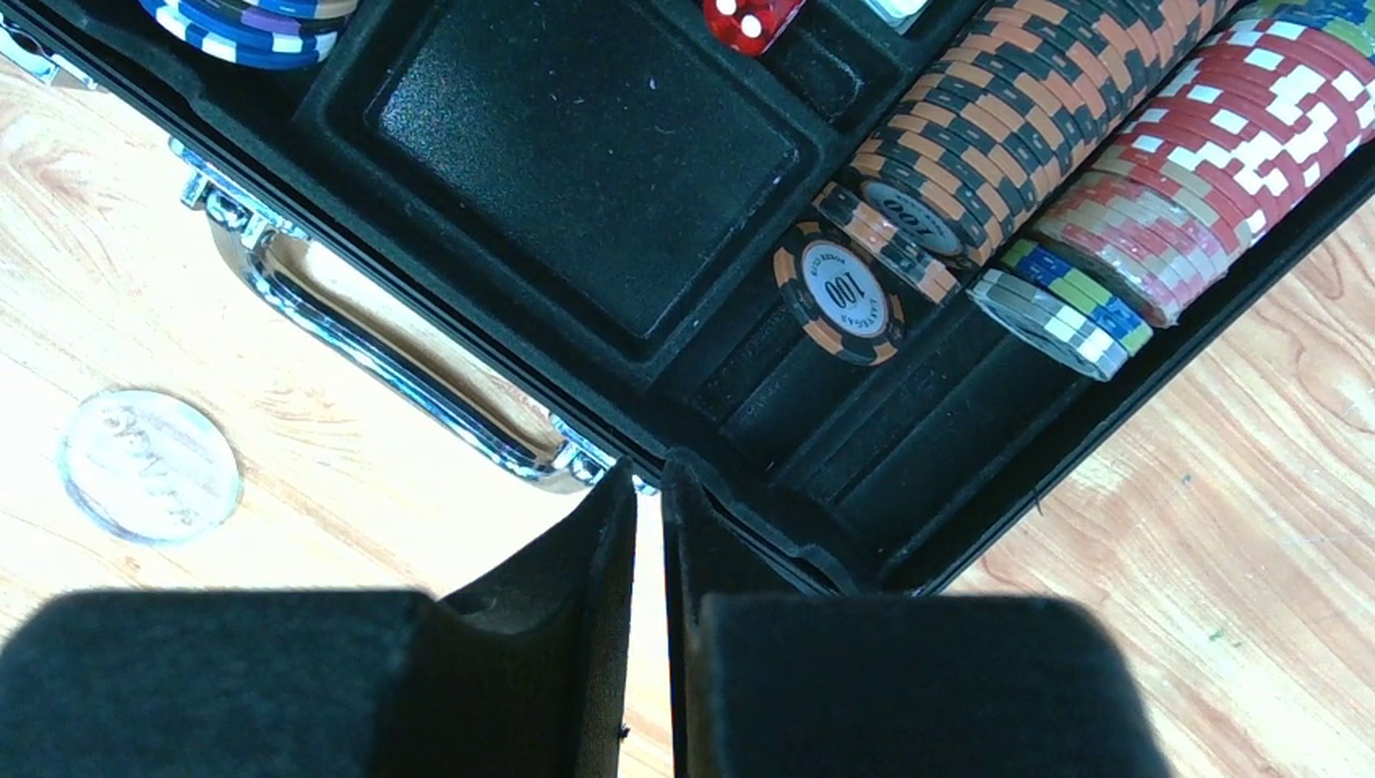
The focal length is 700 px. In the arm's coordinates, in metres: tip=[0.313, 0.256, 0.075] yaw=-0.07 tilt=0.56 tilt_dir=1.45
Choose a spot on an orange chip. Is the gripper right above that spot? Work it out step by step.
Orange chip: at (839, 292)
Where the gripper would land: (653, 433)
Offset right in the image ~ 0.045 m
Offset up in the image ~ 0.033 m
Image right, in the arm's axes = (cos(yaw), sin(yaw)) = (cos(-0.07), sin(-0.07)) = (0.998, -0.070)
Image up, in the arm's axes = (-sin(yaw), cos(yaw)) = (0.070, 0.998)
Move = offset right * image right + offset up * image up = 0.045 * (0.998, -0.070) + 0.033 * (0.070, 0.998) = (0.047, 0.030) m
Target = tip + move = (0.313, 0.256) + (0.047, 0.030) = (0.360, 0.286) m
Length of the move = sqrt(0.047**2 + 0.030**2) = 0.056 m
Lined up (within 0.02 m)? 0.056 >= 0.02, so no
